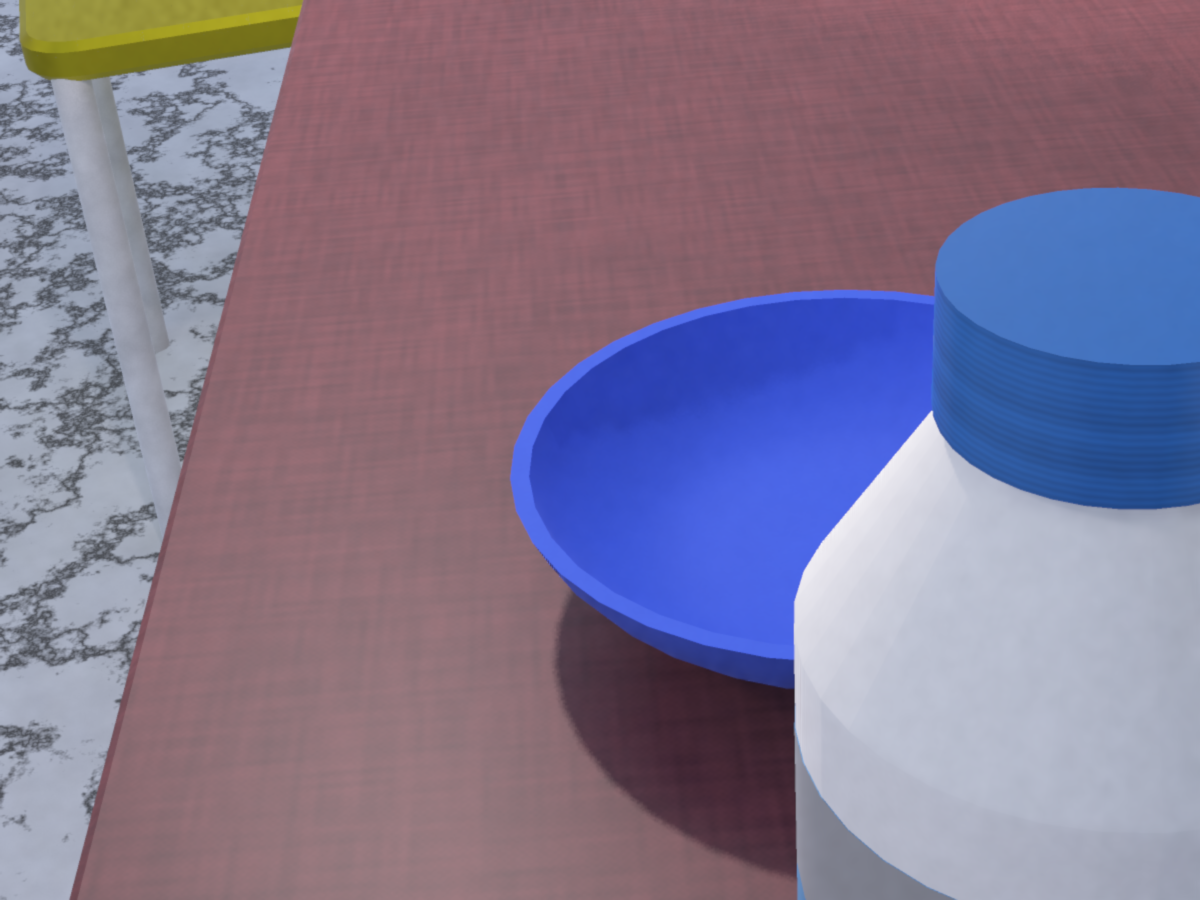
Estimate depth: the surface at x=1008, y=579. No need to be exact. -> about 150 millimetres
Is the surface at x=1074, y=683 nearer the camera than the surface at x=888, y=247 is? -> yep
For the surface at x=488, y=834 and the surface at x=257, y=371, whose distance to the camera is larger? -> the surface at x=257, y=371
